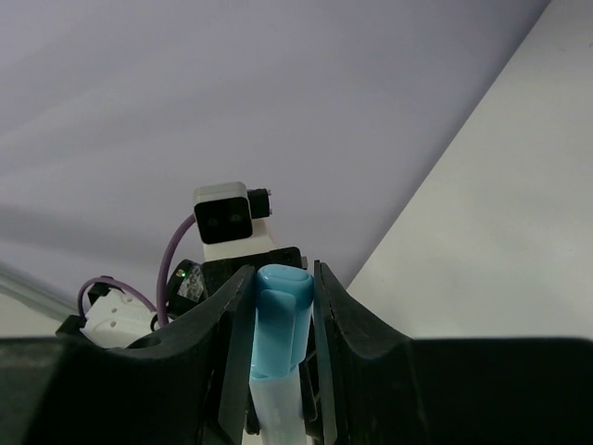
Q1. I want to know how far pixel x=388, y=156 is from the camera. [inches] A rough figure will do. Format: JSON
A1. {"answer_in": 27}

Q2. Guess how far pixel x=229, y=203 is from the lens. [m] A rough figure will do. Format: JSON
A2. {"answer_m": 0.27}

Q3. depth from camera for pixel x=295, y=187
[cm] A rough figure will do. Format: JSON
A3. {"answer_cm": 71}

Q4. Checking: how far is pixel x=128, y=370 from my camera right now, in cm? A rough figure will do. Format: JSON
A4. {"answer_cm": 4}

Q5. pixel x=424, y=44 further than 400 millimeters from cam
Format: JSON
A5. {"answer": true}

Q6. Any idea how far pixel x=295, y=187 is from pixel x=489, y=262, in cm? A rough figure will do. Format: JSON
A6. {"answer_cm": 39}

